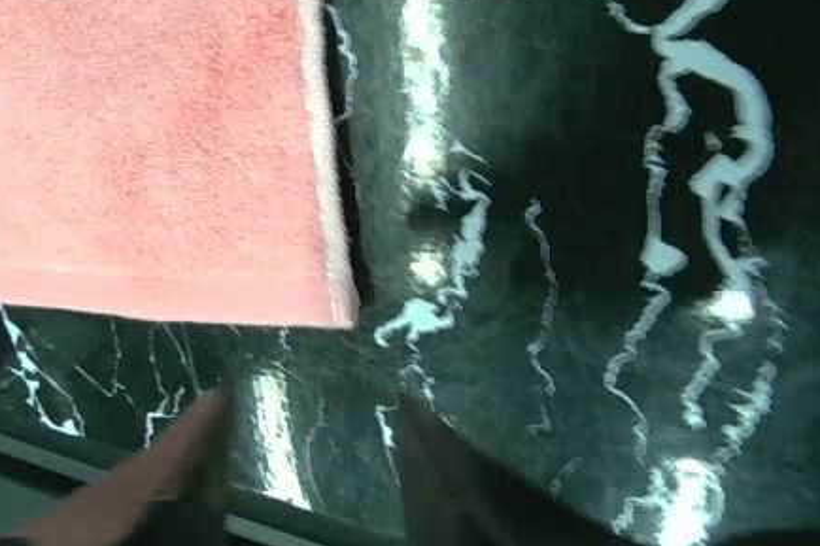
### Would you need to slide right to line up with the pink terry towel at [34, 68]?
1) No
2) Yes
1

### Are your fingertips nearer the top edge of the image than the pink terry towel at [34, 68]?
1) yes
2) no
2

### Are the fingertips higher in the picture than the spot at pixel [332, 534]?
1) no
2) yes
2

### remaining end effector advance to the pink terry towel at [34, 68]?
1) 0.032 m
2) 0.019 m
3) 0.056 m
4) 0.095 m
4

